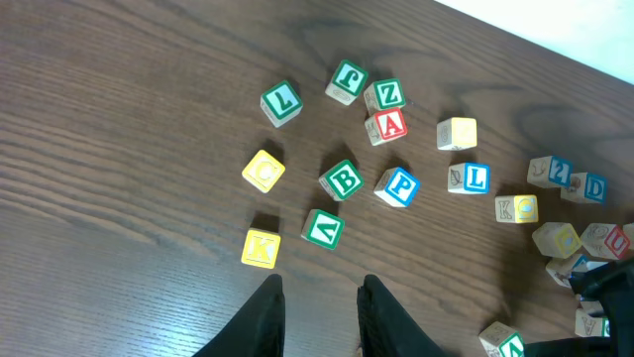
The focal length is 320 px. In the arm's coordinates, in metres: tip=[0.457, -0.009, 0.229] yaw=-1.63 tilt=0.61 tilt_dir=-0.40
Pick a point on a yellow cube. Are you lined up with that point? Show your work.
Yellow cube: at (263, 172)
Going straight down, the gripper lands at: (267, 240)
Error right in the picture: about -0.006 m
Error up in the picture: about 0.063 m
Picture right, in the arm's axes = (cos(yaw), sin(yaw)) = (cos(-1.63), sin(-1.63)) = (-0.059, -0.998)
Picture up, in the arm's axes = (-sin(yaw), cos(yaw)) = (0.998, -0.059)
Move = error right * picture right + error up * picture up = -0.006 * (-0.059, -0.998) + 0.063 * (0.998, -0.059) = (0.063, 0.002) m
Goal = tip + move = (0.457, -0.009) + (0.063, 0.002) = (0.520, -0.007) m
Length of the move = sqrt(0.063^2 + 0.002^2) = 0.063 m
Lined up (within 0.02 m)? 0.063 >= 0.02, so no
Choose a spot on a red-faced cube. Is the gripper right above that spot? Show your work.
Red-faced cube: at (386, 127)
Going straight down, the gripper lands at: (267, 240)
Error right in the picture: about 0.117 m
Error up in the picture: about 0.112 m
Picture right, in the arm's axes = (cos(yaw), sin(yaw)) = (cos(-1.63), sin(-1.63)) = (-0.059, -0.998)
Picture up, in the arm's axes = (-sin(yaw), cos(yaw)) = (0.998, -0.059)
Move = error right * picture right + error up * picture up = 0.117 * (-0.059, -0.998) + 0.112 * (0.998, -0.059) = (0.105, -0.123) m
Goal = tip + move = (0.457, -0.009) + (0.105, -0.123) = (0.562, -0.132) m
Length of the move = sqrt(0.105^2 + (-0.123)^2) = 0.162 m
Lined up (within 0.02 m)? 0.162 >= 0.02, so no
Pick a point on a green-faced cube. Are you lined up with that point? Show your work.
Green-faced cube: at (280, 100)
Going straight down, the gripper lands at: (267, 240)
Error right in the picture: about 0.009 m
Error up in the picture: about 0.131 m
Picture right, in the arm's axes = (cos(yaw), sin(yaw)) = (cos(-1.63), sin(-1.63)) = (-0.059, -0.998)
Picture up, in the arm's axes = (-sin(yaw), cos(yaw)) = (0.998, -0.059)
Move = error right * picture right + error up * picture up = 0.009 * (-0.059, -0.998) + 0.131 * (0.998, -0.059) = (0.130, -0.017) m
Goal = tip + move = (0.457, -0.009) + (0.130, -0.017) = (0.587, -0.026) m
Length of the move = sqrt(0.130^2 + (-0.017)^2) = 0.131 m
Lined up (within 0.02 m)? 0.131 >= 0.02, so no
